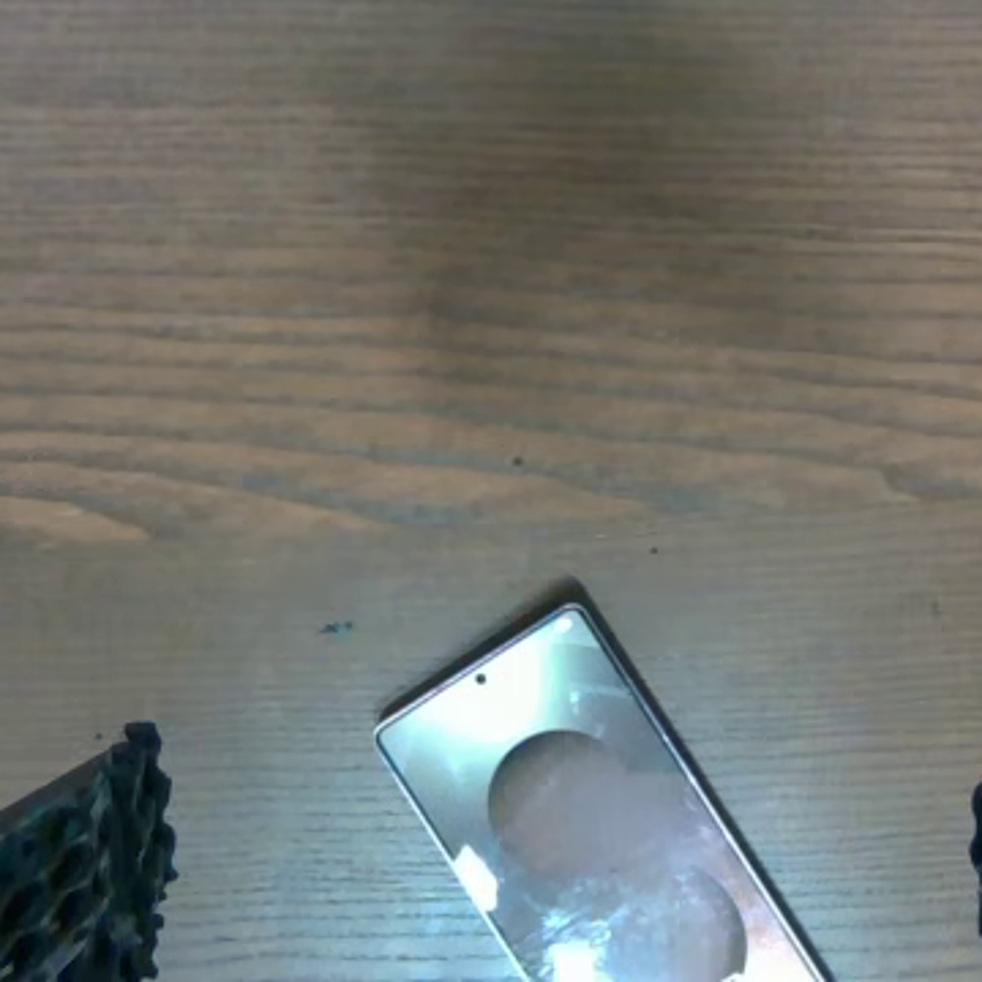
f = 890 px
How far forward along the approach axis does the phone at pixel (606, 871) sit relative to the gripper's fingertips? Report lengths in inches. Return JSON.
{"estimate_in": 4.9}

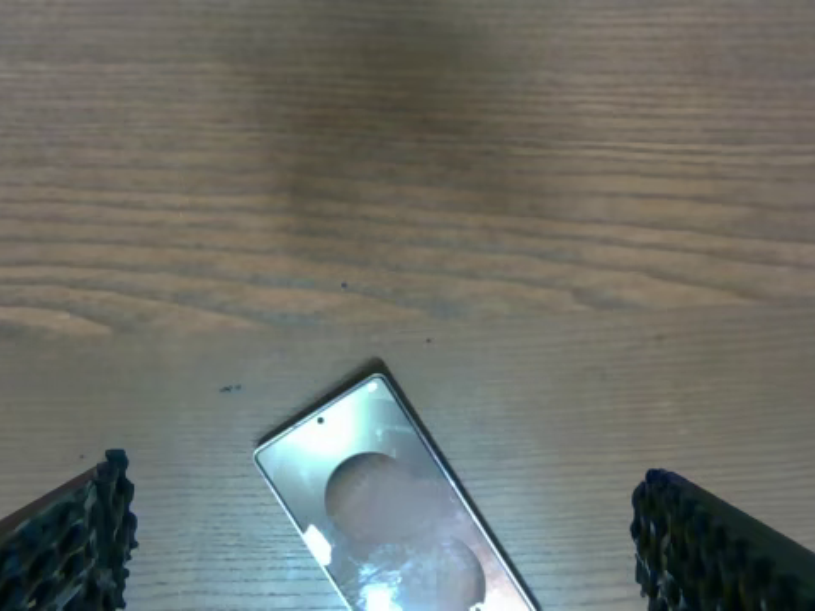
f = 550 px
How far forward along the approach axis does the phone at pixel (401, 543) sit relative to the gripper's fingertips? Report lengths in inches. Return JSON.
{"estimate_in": 4.9}

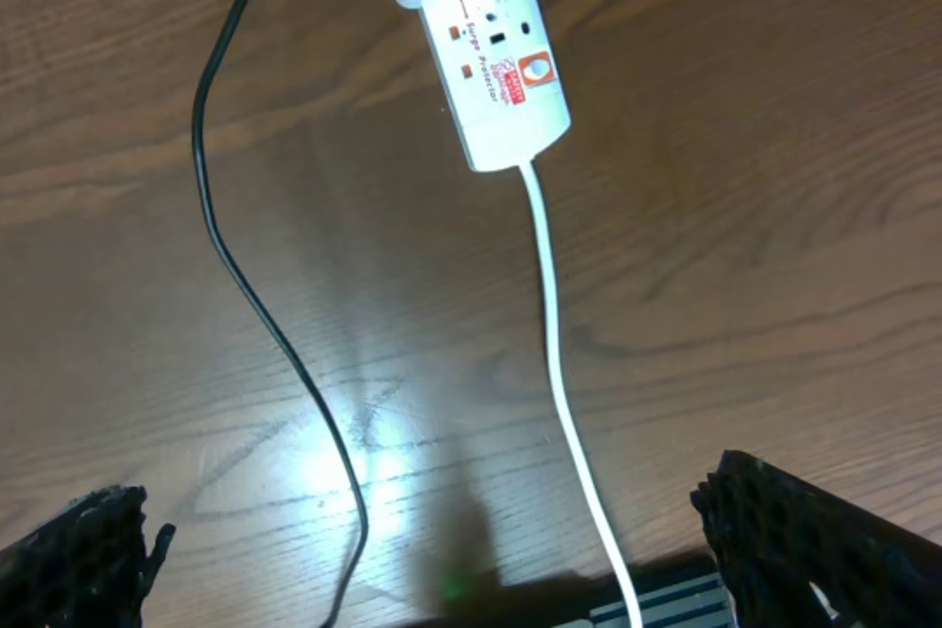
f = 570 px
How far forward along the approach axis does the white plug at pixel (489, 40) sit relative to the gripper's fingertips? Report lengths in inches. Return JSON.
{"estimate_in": 11.4}

